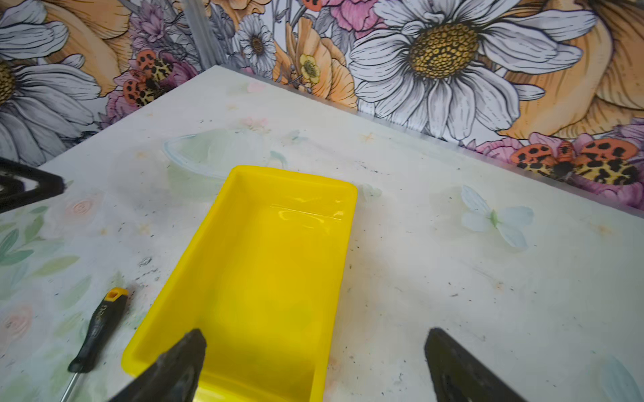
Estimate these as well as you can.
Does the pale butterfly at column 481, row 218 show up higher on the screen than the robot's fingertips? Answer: Yes.
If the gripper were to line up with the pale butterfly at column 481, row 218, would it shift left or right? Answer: The answer is right.
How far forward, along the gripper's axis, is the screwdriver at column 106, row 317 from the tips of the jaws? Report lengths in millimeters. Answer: Roughly 131 millimeters ahead of the tips.
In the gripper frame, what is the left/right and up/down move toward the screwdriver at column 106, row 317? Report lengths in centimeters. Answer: In the gripper's own frame, pointing the fingers straight at the screwdriver at column 106, row 317 calls for a shift of 25.4 centimeters to the left and 14.3 centimeters down.
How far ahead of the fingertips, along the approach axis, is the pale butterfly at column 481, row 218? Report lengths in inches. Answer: About 9.5 inches.
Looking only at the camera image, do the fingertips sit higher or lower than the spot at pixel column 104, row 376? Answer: The fingertips are higher in the camera image.
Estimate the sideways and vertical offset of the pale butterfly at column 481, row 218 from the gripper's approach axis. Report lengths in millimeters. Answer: It's 260 millimeters to the right and 78 millimeters down in the gripper's frame.
